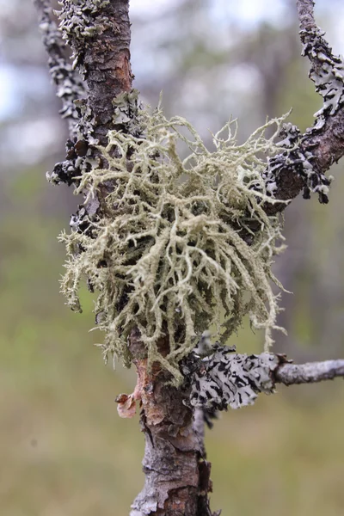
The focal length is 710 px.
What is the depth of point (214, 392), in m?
0.226
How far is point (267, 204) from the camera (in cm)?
23.2
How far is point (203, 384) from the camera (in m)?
0.228
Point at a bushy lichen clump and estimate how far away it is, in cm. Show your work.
Pixel: (178, 237)
Opposite edges: (150, 361), (193, 129)
Span in pixels = √((193 - 150)² + (361 - 129)²) = 236 px
Physical span ≈ 7.5 cm
Depth = focal length × physical span / span in pixels = 710 × 7.5 / 236 = 22.6 cm
